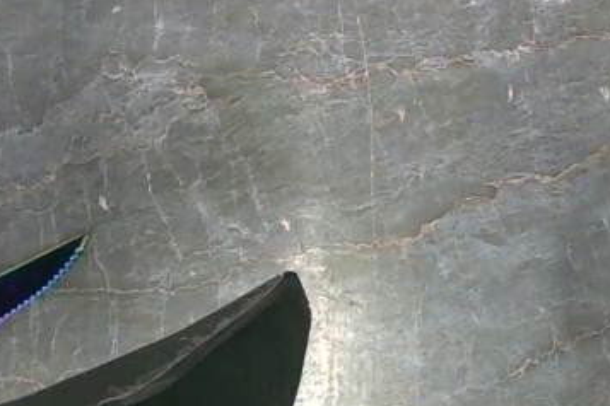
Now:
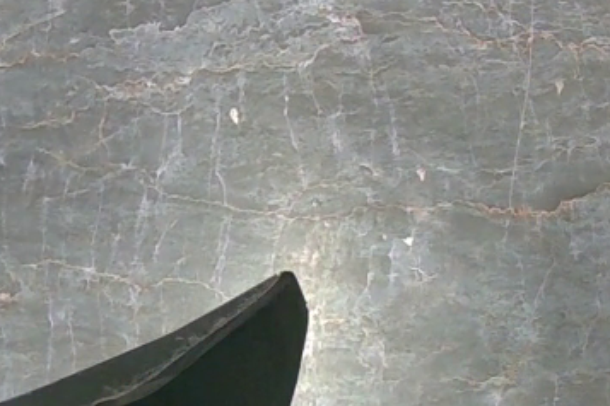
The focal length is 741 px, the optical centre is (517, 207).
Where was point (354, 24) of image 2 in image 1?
[199, 92]
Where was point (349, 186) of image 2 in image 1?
[221, 250]
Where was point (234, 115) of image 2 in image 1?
[103, 201]
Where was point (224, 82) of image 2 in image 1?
[88, 172]
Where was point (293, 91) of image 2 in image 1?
[153, 168]
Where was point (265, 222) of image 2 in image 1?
[149, 299]
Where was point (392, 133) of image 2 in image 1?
[252, 191]
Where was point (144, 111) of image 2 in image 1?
[18, 215]
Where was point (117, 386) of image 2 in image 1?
on the gripper
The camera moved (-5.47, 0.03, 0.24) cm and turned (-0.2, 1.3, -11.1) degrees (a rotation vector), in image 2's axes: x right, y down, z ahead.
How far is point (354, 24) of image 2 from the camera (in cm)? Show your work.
Same point in image 1: (199, 92)
Lens distortion: small
Corrected for the turn = (199, 92) rotated by (0.2, -1.3, 11.1) degrees = (208, 27)
Shift in x = 208 - 354 = -146 px
Pixels from centre = 208 - 517 = -309 px
Depth = (focal length × move right - pixels from centre × move ahead) / shift = (741 × (-5.47) - (-309) × 0.24) / (-146) = (-4053.27 - (-74.16)) / (-146) = -3979.11 / (-146) = 27.3 cm
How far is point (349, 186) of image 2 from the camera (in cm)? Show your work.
Same point in image 1: (221, 250)
Lens distortion: small
Corrected for the turn = (221, 250) rotated by (0.2, -1.3, 11.1) degrees = (199, 188)
Shift in x = 199 - 349 = -150 px
Pixels from centre = 199 - 517 = -318 px
Depth = (focal length × move right - pixels from centre × move ahead) / shift = (741 × (-5.47) - (-318) × 0.24) / (-150) = (-4053.27 - (-76.32)) / (-150) = -3976.95 / (-150) = 26.5 cm
